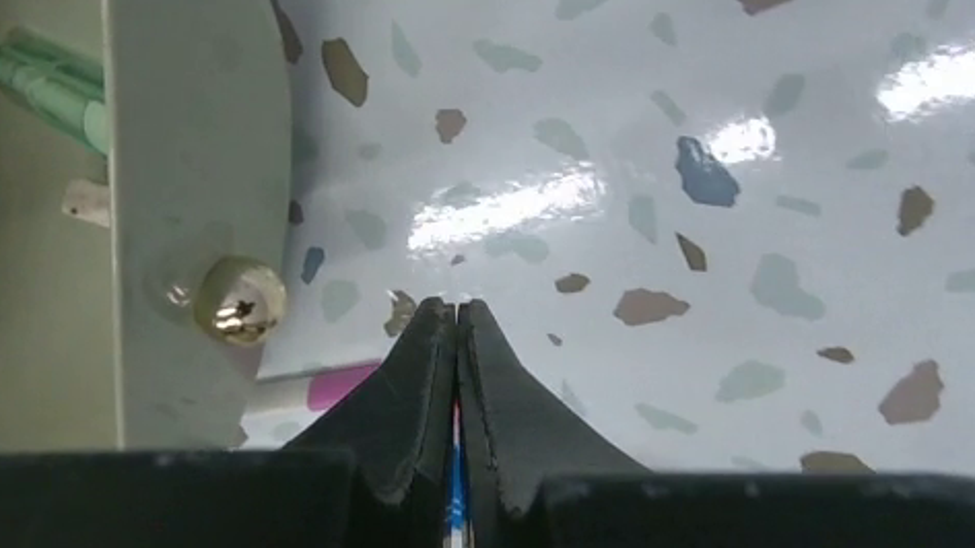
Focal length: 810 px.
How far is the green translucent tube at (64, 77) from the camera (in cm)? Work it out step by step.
Actual size ≈ 2.1 cm
Opposite edges: (41, 117), (78, 55)
Apparent size = √((78 - 41)² + (117 - 55)²) = 72 px
Depth = focal length · actual size / apparent size = 810 · 2.1 / 72 = 23.6 cm
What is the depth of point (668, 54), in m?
0.198
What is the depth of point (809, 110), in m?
0.192
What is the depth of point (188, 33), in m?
0.160
